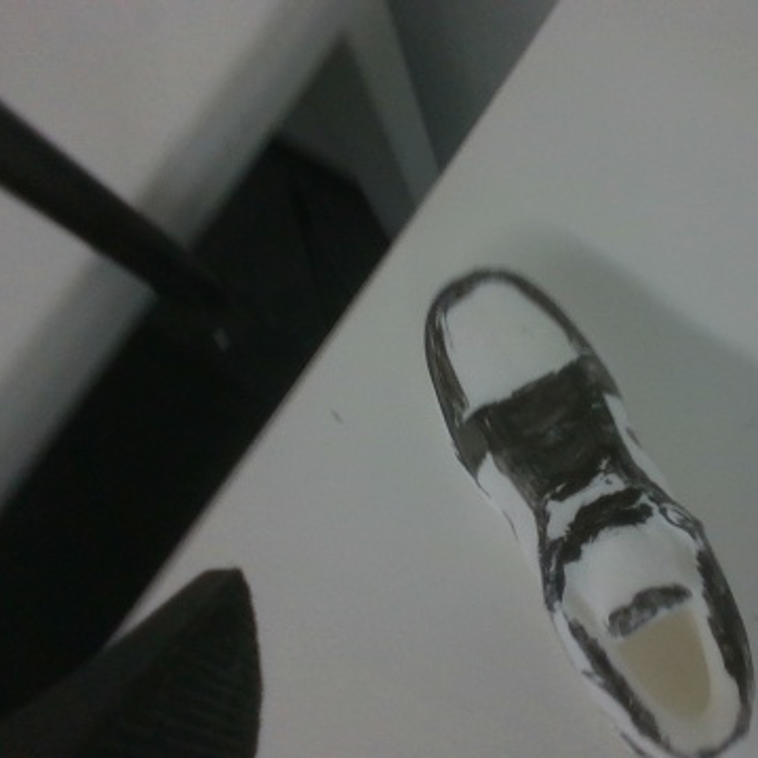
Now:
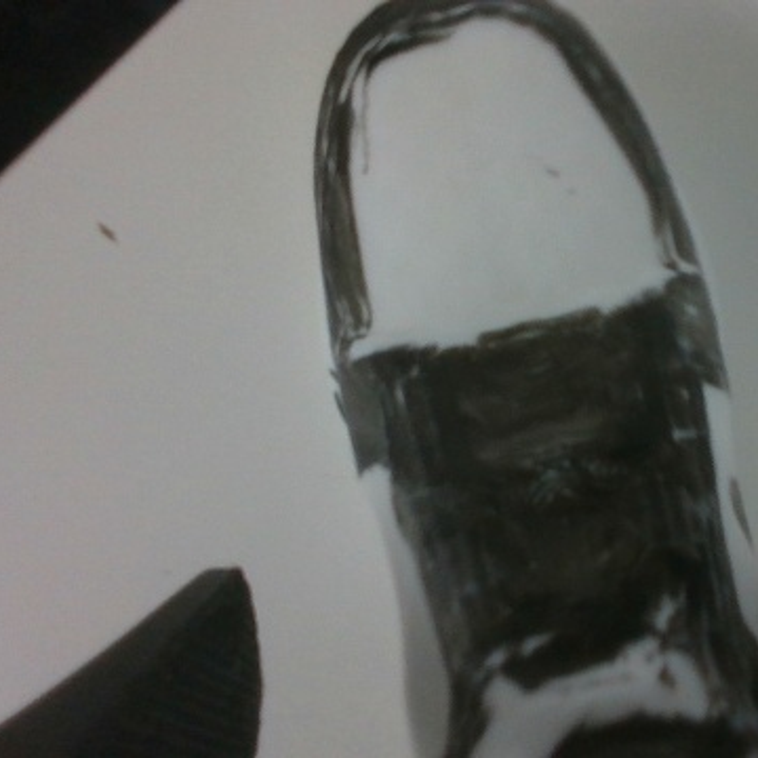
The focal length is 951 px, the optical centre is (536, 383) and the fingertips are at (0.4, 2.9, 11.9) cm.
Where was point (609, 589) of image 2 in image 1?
[582, 463]
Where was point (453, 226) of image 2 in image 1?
[491, 352]
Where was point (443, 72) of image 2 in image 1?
[474, 305]
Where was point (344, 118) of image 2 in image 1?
[439, 332]
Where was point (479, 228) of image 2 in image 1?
[500, 350]
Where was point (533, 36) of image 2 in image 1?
[505, 283]
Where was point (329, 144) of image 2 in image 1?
[435, 343]
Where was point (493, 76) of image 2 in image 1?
[493, 301]
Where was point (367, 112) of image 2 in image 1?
[448, 327]
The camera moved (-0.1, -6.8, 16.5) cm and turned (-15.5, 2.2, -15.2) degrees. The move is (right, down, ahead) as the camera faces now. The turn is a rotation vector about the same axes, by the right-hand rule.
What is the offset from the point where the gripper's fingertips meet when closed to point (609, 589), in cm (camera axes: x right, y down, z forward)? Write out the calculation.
Match in image 1: (582, 463)
Lens distortion: small
With the camera's turn undone = (582, 463) rotated by (15.5, -2.2, 15.2) degrees = (558, 211)
Parallax in y = 211 - 589 = -378 px
Pixels from centre = 211 - 383 = -172 px
Depth = (focal length * move down - pixels from centre * move ahead) / parallax = (951 * (-6.8) - (-172) * 16.5) / (-378) = (-6466.8 - (-2838)) / (-378) = -3628.8 / (-378) = 9.6 cm
Right of the camera = (x - centre x) * depth / focal length = (609 - 536) * 9.6 / 951 = 0.7 cm
Down from the camera = (y - centre y) * depth / focal length = (589 - 383) * 9.6 / 951 = 2.1 cm
From the fingertips = (right, down, depth) - fingertips = (0.7, 2.1, 9.6) - (0.4, 2.9, 11.9) = (0.3, -0.8, -2.3) cm
Between the fingers? maybe
